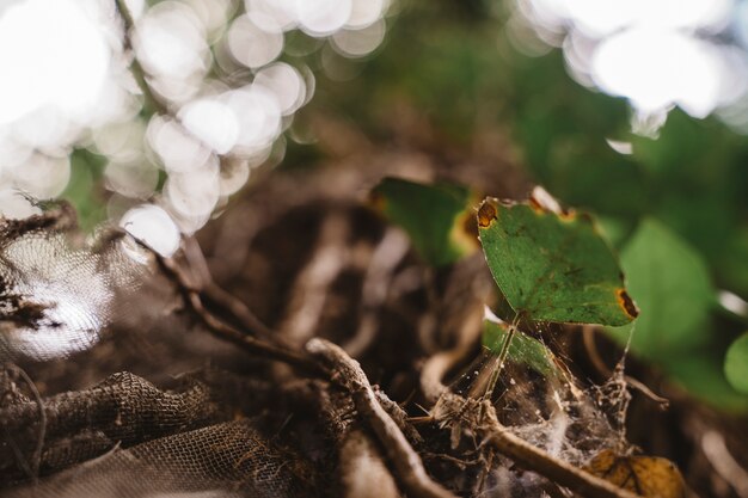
the thin dry stick at 230,330_width ... 0.5 centimetres
the small green leaflet at 552,263 length ... 5.1 centimetres
the thin dry stick at 230,330 distance from lens ... 23.8 centimetres
the small green leaflet at 552,263 depth (from camera) ... 20.3 centimetres
